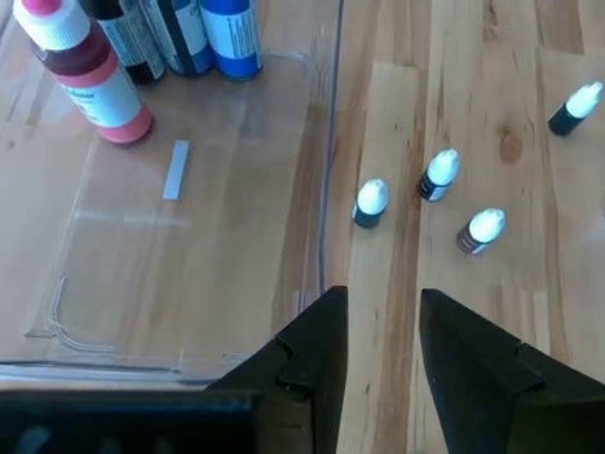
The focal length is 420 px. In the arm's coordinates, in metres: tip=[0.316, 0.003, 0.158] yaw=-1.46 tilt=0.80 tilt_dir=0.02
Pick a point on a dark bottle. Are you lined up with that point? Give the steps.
Dark bottle: at (115, 18)
Where the gripper would land if lowered straight down: (349, 380)
Error right in the image ≈ -0.149 m
Error up in the image ≈ 0.200 m
Image right, in the arm's axes = (cos(yaw), sin(yaw)) = (cos(-1.46), sin(-1.46)) = (0.111, -0.994)
Image up, in the arm's axes = (-sin(yaw), cos(yaw)) = (0.994, 0.111)
Move = error right × image right + error up × image up = -0.149 × (0.111, -0.994) + 0.200 × (0.994, 0.111) = (0.182, 0.170) m
Goal = tip + move = (0.316, 0.003) + (0.182, 0.170) = (0.498, 0.173) m
Length of the move = √(0.182² + 0.170²) = 0.249 m
Lined up (within 0.02 m)? 0.249 ≥ 0.02, so no
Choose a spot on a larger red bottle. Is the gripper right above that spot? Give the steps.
Larger red bottle: at (73, 49)
Where the gripper would land if lowered straight down: (349, 380)
Error right in the image ≈ -0.148 m
Error up in the image ≈ 0.146 m
Image right, in the arm's axes = (cos(yaw), sin(yaw)) = (cos(-1.46), sin(-1.46)) = (0.111, -0.994)
Image up, in the arm's axes = (-sin(yaw), cos(yaw)) = (0.994, 0.111)
Move = error right × image right + error up × image up = -0.148 × (0.111, -0.994) + 0.146 × (0.994, 0.111) = (0.129, 0.163) m
Goal = tip + move = (0.316, 0.003) + (0.129, 0.163) = (0.445, 0.166) m
Length of the move = √(0.129² + 0.163²) = 0.208 m
Lined up (within 0.02 m)? 0.208 ≥ 0.02, so no
